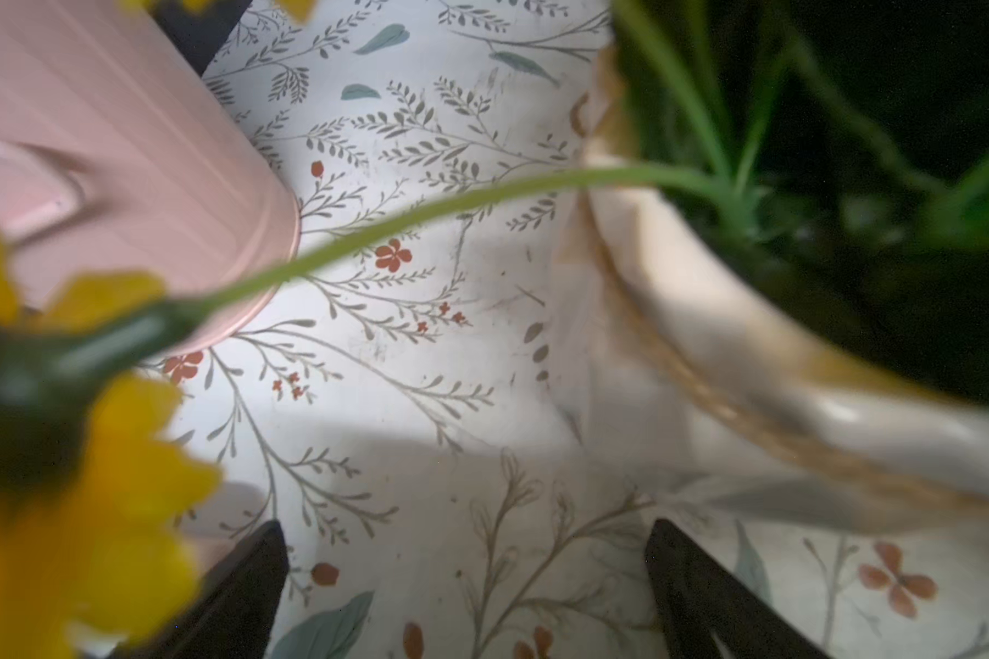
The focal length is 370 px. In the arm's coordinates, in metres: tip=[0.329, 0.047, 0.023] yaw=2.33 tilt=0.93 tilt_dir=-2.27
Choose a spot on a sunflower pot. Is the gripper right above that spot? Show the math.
Sunflower pot: pixel (707, 365)
Spot straight below the gripper: (470, 536)
Error right in the picture ≈ 0.039 m
Error up in the picture ≈ 0.019 m
Picture right, in the arm's axes = (cos(yaw), sin(yaw)) = (cos(2.33), sin(2.33)) = (-0.688, 0.725)
Picture up, in the arm's axes = (-sin(yaw), cos(yaw)) = (-0.725, -0.688)
Move = error right · picture right + error up · picture up = 0.039 · (-0.688, 0.725) + 0.019 · (-0.725, -0.688) = (-0.041, 0.015) m
Target = tip + move = (0.329, 0.047) + (-0.041, 0.015) = (0.288, 0.062) m
Length of the move = √((-0.041)² + 0.015²) = 0.044 m
Lined up (within 0.02 m)? 0.044 ≥ 0.02, so no
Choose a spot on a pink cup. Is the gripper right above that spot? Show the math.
Pink cup: pixel (107, 142)
Spot straight below the gripper: (470, 536)
Error right in the picture ≈ -0.079 m
Error up in the picture ≈ 0.081 m
Picture right, in the arm's axes = (cos(yaw), sin(yaw)) = (cos(2.33), sin(2.33)) = (-0.688, 0.725)
Picture up, in the arm's axes = (-sin(yaw), cos(yaw)) = (-0.725, -0.688)
Move = error right · picture right + error up · picture up = -0.079 · (-0.688, 0.725) + 0.081 · (-0.725, -0.688) = (-0.004, -0.113) m
Target = tip + move = (0.329, 0.047) + (-0.004, -0.113) = (0.325, -0.066) m
Length of the move = √((-0.004)² + (-0.113)²) = 0.113 m
Lined up (within 0.02 m)? 0.113 ≥ 0.02, so no
